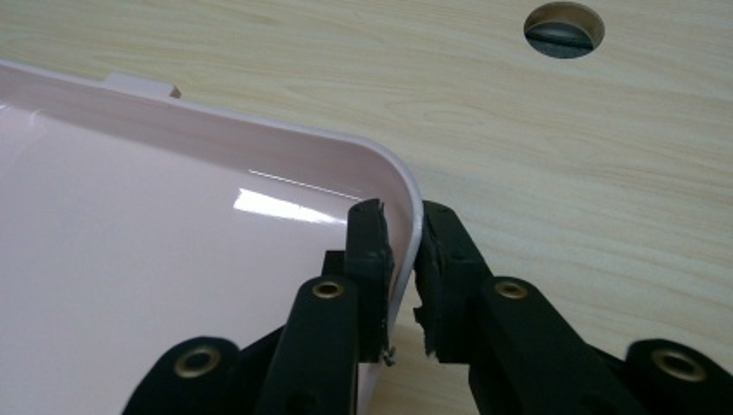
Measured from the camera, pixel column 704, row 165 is 0.20 m away.
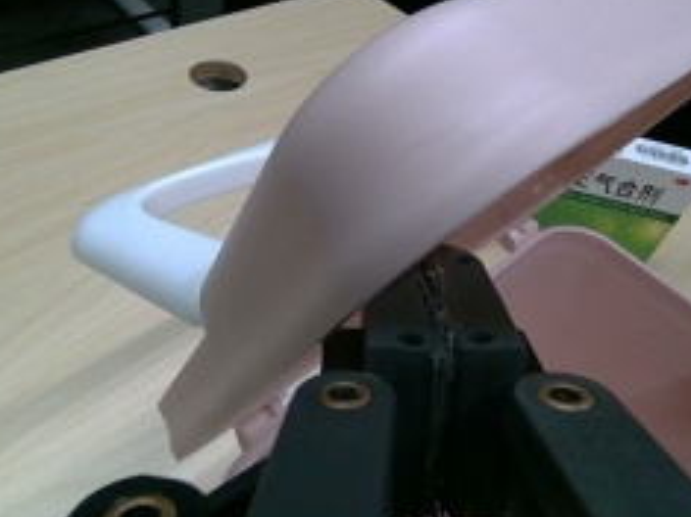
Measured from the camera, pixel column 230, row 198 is 0.46 m away.
